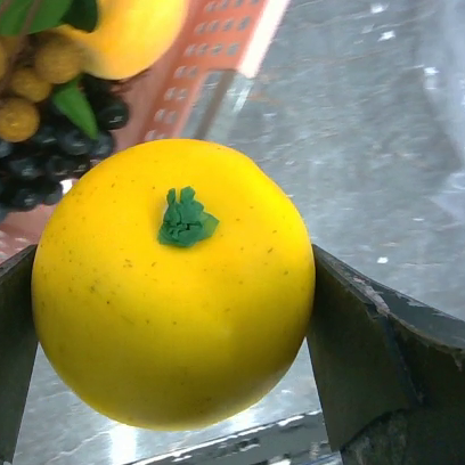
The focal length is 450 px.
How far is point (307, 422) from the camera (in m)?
0.430
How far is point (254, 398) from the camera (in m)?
0.106
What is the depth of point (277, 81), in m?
0.330
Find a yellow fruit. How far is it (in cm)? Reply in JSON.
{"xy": [170, 336], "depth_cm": 9.6}
